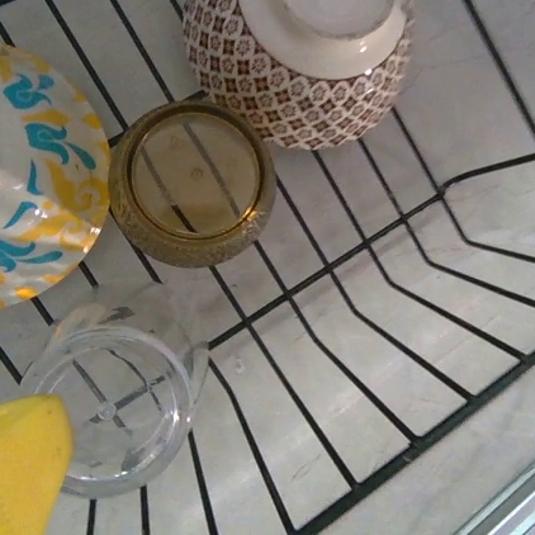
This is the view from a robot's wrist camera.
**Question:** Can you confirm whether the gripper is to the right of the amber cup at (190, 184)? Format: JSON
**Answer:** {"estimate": true}

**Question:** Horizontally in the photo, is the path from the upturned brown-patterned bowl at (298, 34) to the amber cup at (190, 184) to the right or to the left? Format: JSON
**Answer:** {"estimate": "left"}

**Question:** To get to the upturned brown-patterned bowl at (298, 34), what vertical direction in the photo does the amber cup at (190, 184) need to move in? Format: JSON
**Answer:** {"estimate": "up"}

